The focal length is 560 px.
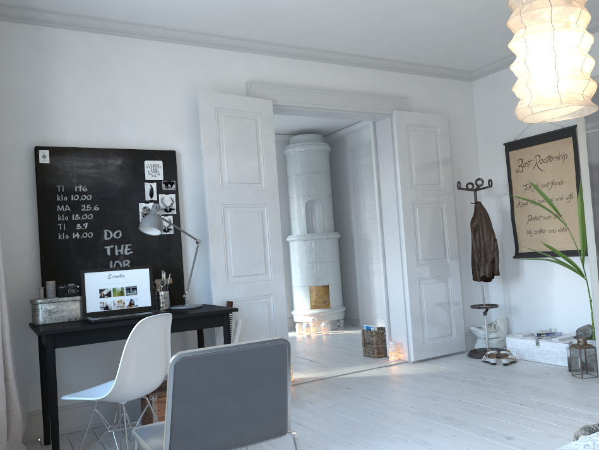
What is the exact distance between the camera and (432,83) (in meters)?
5.61

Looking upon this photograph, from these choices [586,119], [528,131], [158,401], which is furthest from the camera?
[586,119]

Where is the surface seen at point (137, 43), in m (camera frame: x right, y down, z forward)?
(-1.20, -1.34, 4.19)

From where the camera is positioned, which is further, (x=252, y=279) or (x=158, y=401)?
(x=252, y=279)

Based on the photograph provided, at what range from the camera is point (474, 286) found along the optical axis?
567 centimetres

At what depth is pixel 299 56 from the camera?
4832 mm

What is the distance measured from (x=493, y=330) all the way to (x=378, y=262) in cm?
225

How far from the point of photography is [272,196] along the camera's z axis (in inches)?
178

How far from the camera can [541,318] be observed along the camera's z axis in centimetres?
523

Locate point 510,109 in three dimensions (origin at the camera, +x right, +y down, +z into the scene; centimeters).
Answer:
(206, -113, 547)

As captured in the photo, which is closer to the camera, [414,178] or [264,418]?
[264,418]

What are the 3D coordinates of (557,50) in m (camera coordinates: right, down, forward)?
(1.05, -0.71, 2.29)

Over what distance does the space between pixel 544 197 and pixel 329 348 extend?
9.54 feet

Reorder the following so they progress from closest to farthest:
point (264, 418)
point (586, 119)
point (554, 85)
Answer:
point (264, 418) < point (554, 85) < point (586, 119)

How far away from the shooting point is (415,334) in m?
5.14

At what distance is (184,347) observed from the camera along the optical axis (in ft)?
13.7

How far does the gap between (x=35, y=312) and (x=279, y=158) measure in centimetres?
515

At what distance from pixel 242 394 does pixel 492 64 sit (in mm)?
4745

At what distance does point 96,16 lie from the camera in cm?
394

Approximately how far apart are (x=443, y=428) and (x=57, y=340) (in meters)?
2.25

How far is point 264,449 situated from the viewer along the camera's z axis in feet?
10.2

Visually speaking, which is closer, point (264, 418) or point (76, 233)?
point (264, 418)

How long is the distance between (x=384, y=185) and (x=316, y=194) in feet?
7.82
